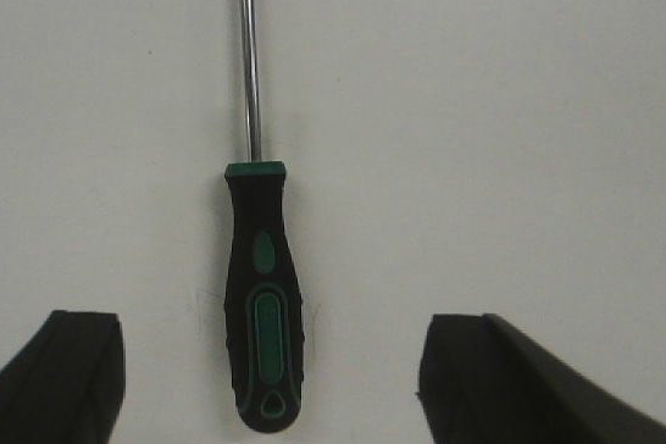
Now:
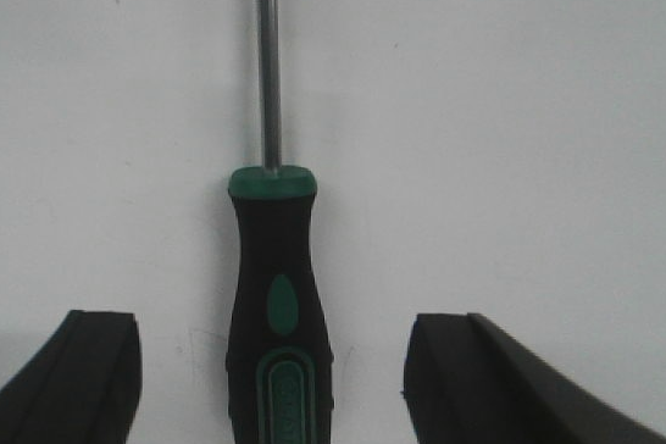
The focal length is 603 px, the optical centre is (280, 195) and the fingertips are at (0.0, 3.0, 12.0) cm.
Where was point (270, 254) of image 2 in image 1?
[254, 214]
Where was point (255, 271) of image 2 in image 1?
[243, 227]
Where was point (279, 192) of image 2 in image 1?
[261, 171]
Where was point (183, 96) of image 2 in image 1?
[192, 117]
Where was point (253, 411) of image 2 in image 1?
[244, 333]
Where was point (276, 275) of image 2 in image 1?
[258, 231]
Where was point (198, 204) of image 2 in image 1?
[202, 193]
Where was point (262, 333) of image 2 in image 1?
[249, 273]
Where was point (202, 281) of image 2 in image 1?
[205, 252]
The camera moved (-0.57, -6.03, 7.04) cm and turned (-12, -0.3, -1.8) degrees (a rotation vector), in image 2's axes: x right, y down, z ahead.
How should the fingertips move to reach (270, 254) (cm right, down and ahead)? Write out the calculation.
In image 1: (254, 214)
Lens distortion: small
With the camera's turn undone = (254, 214) rotated by (12, 0.3, 1.8) degrees = (258, 86)
Parallax in y = 86 - 254 = -168 px
Pixels from centre = 86 - 195 = -109 px
Depth = (focal length × move down - pixels from centre × move ahead) / parallax = (603 × (-6.03) - (-109) × 7.04) / (-168) = (-3636.09 - (-767.36)) / (-168) = -2868.73 / (-168) = 17.1 cm
Right of the camera = (x - centre x) × depth / focal length = (270 - 280) × 17.1 / 603 = -0.3 cm
Down from the camera = (y - centre y) × depth / focal length = (254 - 195) × 17.1 / 603 = 1.7 cm
Offset = (right, down, depth) - fingertips = (-0.3, 1.7, 17.1) - (0.0, 3.0, 12.0) = (-0.3, -1.3, 5.1) cm
Would closing now pinch that exact spot? no
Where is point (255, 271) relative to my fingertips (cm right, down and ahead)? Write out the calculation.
In image 1: (243, 227)
Lens distortion: small
With the camera's turn undone = (243, 227) rotated by (12, 0.3, 1.8) degrees = (247, 99)
Parallax in y = 99 - 271 = -172 px
Pixels from centre = 99 - 195 = -96 px
Depth = (focal length × move down - pixels from centre × move ahead) / parallax = (603 × (-6.03) - (-96) × 7.04) / (-172) = (-3636.09 - (-675.84)) / (-172) = -2960.25 / (-172) = 17.2 cm
Right of the camera = (x - centre x) × depth / focal length = (255 - 280) × 17.2 / 603 = -0.7 cm
Down from the camera = (y - centre y) × depth / focal length = (271 - 195) × 17.2 / 603 = 2.2 cm
Offset = (right, down, depth) - fingertips = (-0.7, 2.2, 17.2) - (0.0, 3.0, 12.0) = (-0.7, -0.8, 5.2) cm
Would closing now pinch that exact spot? no
